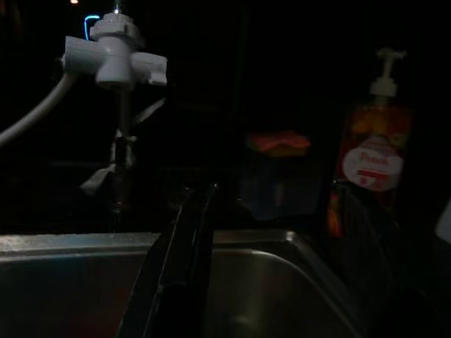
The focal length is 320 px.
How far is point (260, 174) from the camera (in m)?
0.495
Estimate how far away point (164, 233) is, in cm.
7.8
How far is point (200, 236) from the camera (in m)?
0.077
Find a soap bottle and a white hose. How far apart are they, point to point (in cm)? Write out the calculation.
Soap bottle: at (376, 125), depth ≈ 42.0 cm
White hose: at (48, 104), depth ≈ 32.7 cm
Difference across the image ≈ 38.0 cm
Depth difference = 42.0 - 32.7 = 9.3 cm
Total distance = √(difference across the image² + depth difference²) = √(38.0² + 9.3²) = 39.1 cm
